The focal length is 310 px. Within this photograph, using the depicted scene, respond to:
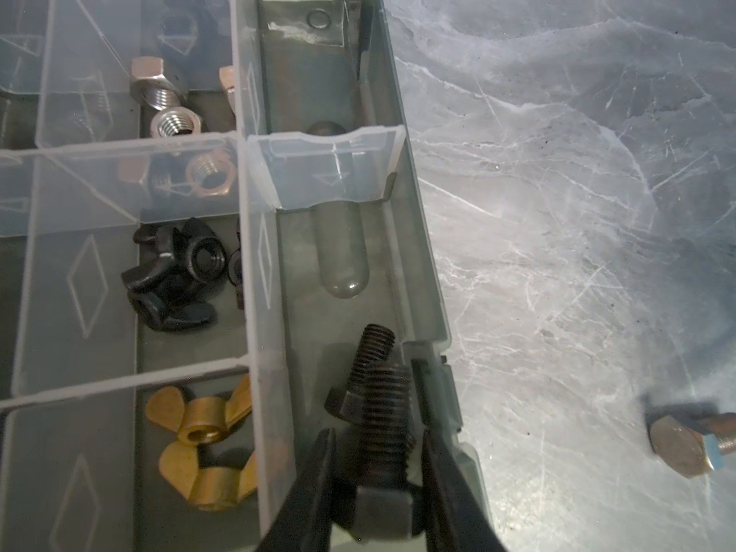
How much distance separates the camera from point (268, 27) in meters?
0.191

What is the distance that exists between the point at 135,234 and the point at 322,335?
0.314 ft

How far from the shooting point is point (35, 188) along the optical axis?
0.331ft

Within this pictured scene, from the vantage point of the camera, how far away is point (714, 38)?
23.7cm

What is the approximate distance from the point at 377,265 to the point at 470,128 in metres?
0.106

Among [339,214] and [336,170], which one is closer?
[336,170]

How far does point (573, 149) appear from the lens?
7.78 inches

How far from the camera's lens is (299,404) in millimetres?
145

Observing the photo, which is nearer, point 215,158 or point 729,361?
point 215,158

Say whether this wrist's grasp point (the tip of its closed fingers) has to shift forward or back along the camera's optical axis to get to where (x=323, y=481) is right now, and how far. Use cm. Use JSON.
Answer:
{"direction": "back", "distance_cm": 2.0}

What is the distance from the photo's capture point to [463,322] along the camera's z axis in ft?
0.539

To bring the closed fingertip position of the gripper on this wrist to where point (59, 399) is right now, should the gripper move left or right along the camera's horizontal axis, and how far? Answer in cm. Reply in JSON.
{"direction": "left", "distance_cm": 8.7}

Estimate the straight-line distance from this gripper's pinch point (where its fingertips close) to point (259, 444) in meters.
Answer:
0.034

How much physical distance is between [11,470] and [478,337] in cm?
17.1

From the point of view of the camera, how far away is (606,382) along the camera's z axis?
165mm

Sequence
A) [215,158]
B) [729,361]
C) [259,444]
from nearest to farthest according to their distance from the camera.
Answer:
[259,444] < [215,158] < [729,361]

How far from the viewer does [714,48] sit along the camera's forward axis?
234mm

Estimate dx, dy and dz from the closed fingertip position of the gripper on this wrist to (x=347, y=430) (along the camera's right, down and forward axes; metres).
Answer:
(-0.012, 0.018, 0.050)

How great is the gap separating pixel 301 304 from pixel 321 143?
7.3 cm

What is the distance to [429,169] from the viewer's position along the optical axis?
0.600ft

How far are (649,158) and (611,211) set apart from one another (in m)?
0.054

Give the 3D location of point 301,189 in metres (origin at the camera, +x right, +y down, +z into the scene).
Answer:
(-0.031, -0.038, 0.147)

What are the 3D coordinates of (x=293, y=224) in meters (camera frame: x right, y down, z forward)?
(-0.039, -0.026, 0.164)

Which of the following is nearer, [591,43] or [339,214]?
[339,214]

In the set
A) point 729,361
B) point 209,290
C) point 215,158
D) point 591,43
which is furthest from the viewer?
point 591,43

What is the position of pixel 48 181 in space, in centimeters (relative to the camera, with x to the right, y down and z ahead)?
(-10.4, -2.9, 10.4)

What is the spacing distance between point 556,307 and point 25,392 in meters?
0.218
